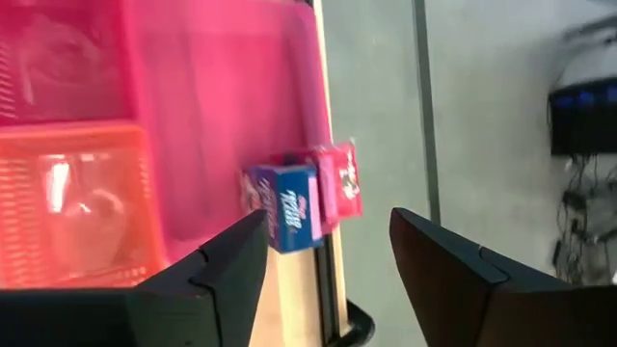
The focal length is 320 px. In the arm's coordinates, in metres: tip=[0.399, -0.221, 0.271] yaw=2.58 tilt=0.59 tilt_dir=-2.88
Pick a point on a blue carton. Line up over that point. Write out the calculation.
Blue carton: at (288, 208)
Going straight down, the gripper lands at: (217, 202)
Offset right in the picture ≈ 0.040 m
Offset up in the picture ≈ -0.001 m
Picture right, in the arm's axes = (cos(yaw), sin(yaw)) = (cos(2.58), sin(2.58)) = (-0.846, 0.533)
Picture up, in the arm's axes = (-sin(yaw), cos(yaw)) = (-0.533, -0.846)
Move = offset right × picture right + offset up × picture up = 0.040 × (-0.846, 0.533) + (-0.001) × (-0.533, -0.846) = (-0.033, 0.022) m
Goal = tip + move = (0.399, -0.221) + (-0.033, 0.022) = (0.366, -0.199) m
Length of the move = √((-0.033)² + 0.022²) = 0.040 m
Lined up before moving (within 0.02 m)? 0.040 ≥ 0.02, so no
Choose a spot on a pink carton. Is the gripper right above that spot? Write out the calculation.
Pink carton: at (339, 185)
Going straight down, the gripper lands at: (217, 202)
Offset right in the picture ≈ 0.090 m
Offset up in the picture ≈ 0.019 m
Picture right, in the arm's axes = (cos(yaw), sin(yaw)) = (cos(2.58), sin(2.58)) = (-0.846, 0.533)
Picture up, in the arm's axes = (-sin(yaw), cos(yaw)) = (-0.533, -0.846)
Move = offset right × picture right + offset up × picture up = 0.090 × (-0.846, 0.533) + 0.019 × (-0.533, -0.846) = (-0.086, 0.032) m
Goal = tip + move = (0.399, -0.221) + (-0.086, 0.032) = (0.313, -0.189) m
Length of the move = √((-0.086)² + 0.032²) = 0.092 m
Lined up (within 0.02 m)? 0.092 ≥ 0.02, so no
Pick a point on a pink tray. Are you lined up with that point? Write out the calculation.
Pink tray: at (222, 115)
Going straight down, the gripper lands at: (217, 202)
Offset right in the picture ≈ 0.003 m
Offset up in the picture ≈ 0.102 m
Picture right, in the arm's axes = (cos(yaw), sin(yaw)) = (cos(2.58), sin(2.58)) = (-0.846, 0.533)
Picture up, in the arm's axes = (-sin(yaw), cos(yaw)) = (-0.533, -0.846)
Move = offset right × picture right + offset up × picture up = 0.003 × (-0.846, 0.533) + 0.102 × (-0.533, -0.846) = (-0.057, -0.085) m
Goal = tip + move = (0.399, -0.221) + (-0.057, -0.085) = (0.342, -0.306) m
Length of the move = √((-0.057)² + (-0.085)²) = 0.102 m
Lined up (within 0.02 m)? 0.102 ≥ 0.02, so no
